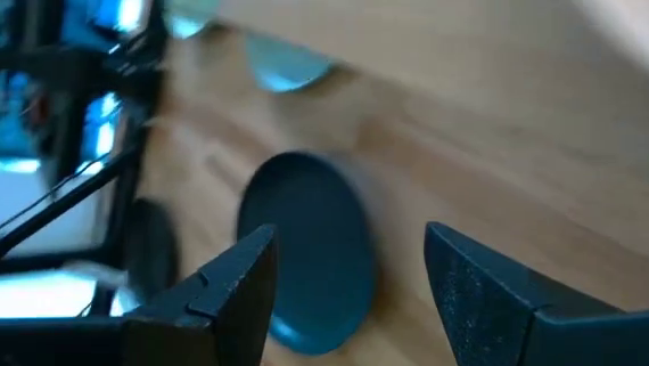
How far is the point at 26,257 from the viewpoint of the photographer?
664 millimetres

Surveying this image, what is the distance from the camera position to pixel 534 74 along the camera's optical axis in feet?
0.39

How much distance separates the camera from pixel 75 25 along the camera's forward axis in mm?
865

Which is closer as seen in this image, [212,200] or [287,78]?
[287,78]

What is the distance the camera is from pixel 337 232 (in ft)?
1.18

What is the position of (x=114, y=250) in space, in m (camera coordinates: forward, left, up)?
(0.766, 0.442, -0.141)

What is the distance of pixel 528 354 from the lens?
0.06 m

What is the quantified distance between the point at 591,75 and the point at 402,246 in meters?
0.23

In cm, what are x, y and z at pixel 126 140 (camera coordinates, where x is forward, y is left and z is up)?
(71.9, 39.2, 8.4)

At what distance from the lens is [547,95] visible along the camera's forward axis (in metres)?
0.12

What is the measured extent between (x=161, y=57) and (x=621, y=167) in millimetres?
672

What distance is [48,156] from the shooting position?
38.68 inches

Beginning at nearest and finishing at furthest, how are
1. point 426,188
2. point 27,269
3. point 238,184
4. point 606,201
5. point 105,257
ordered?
1. point 606,201
2. point 426,188
3. point 238,184
4. point 27,269
5. point 105,257

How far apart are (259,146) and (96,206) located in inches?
22.82

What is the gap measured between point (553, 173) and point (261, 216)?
0.29m

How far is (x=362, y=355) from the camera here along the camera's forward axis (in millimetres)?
347

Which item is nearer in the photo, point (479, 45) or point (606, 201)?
point (479, 45)

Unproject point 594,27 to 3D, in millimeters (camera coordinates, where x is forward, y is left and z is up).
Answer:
(109, -80, 46)

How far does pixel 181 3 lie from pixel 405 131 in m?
0.46

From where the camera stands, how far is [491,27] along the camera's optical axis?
129 mm

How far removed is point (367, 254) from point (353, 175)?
77 mm

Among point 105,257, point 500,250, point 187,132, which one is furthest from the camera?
point 105,257

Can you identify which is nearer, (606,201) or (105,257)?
(606,201)
